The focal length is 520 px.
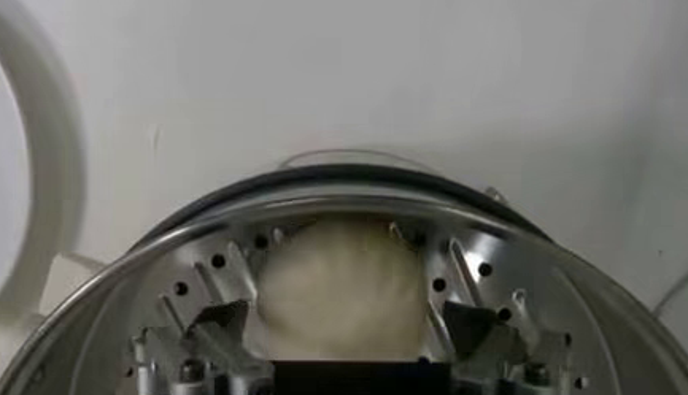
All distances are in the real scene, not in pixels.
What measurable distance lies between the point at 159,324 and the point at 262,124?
0.172 m

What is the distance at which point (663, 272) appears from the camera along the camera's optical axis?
0.412m

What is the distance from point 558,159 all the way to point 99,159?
343 millimetres

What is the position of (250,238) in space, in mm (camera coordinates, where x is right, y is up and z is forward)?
(-45, -19, 245)

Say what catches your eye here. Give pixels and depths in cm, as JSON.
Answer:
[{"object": "baozi", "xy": [336, 292], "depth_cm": 21.5}]

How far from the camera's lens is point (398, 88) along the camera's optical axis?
1.246 feet

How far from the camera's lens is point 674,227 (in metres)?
0.406

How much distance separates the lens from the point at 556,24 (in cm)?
37.6

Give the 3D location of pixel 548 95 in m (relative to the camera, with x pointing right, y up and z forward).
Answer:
(0.149, 0.074, 0.385)

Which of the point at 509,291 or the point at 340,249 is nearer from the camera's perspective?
the point at 340,249

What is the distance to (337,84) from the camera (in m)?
0.377

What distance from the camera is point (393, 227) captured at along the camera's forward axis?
23.9 centimetres

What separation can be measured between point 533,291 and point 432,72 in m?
0.181

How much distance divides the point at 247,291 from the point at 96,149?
20.5cm

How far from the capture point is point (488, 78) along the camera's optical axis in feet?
1.250

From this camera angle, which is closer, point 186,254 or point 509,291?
point 186,254

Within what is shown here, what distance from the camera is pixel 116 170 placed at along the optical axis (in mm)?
382

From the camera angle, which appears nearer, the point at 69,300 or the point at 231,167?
the point at 69,300
